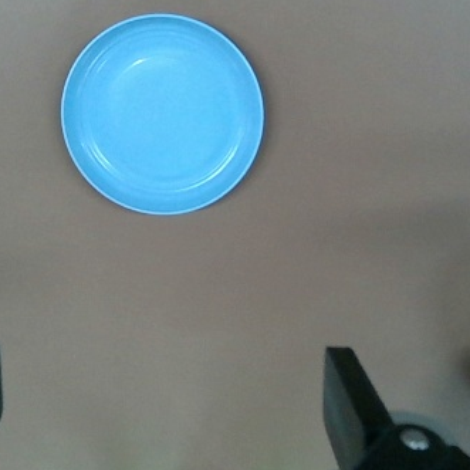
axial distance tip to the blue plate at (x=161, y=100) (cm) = 40.2
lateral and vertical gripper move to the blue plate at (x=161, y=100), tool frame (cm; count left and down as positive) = 2.8, -7.4
